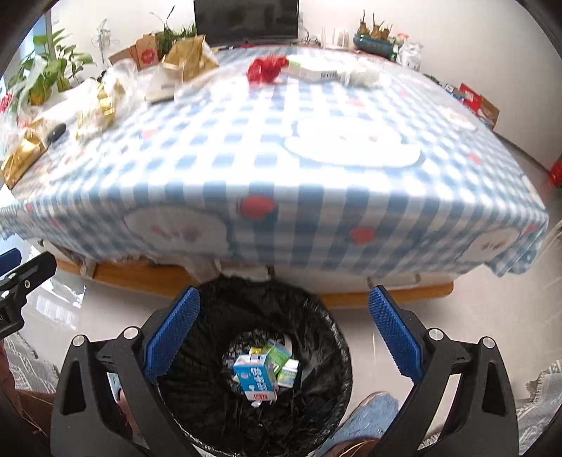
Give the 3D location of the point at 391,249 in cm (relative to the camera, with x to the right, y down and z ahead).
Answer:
(9.1, 1.8, 17.2)

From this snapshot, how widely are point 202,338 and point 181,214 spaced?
11.63 inches

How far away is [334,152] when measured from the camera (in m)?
0.15

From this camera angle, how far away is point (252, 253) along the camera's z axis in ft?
0.61

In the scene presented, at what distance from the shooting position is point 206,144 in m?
0.15

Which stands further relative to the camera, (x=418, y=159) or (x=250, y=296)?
(x=250, y=296)

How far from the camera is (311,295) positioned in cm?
28.8

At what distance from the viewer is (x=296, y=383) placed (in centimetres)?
38.0

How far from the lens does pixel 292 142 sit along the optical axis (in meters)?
0.15

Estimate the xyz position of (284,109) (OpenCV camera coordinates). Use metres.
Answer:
(-0.002, -0.115, 0.187)

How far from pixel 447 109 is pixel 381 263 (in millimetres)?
316

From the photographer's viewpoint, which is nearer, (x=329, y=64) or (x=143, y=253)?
(x=143, y=253)

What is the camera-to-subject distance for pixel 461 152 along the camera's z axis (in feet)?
0.56

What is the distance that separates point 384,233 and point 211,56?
1.319 feet

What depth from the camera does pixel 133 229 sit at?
0.534 ft

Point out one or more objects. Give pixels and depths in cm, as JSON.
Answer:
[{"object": "red wrapper", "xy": [266, 69], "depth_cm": 22.0}, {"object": "black-lined trash bin", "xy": [326, 337], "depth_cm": 27.5}]

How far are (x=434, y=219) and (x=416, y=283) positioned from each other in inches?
9.49

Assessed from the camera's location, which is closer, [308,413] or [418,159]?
[418,159]
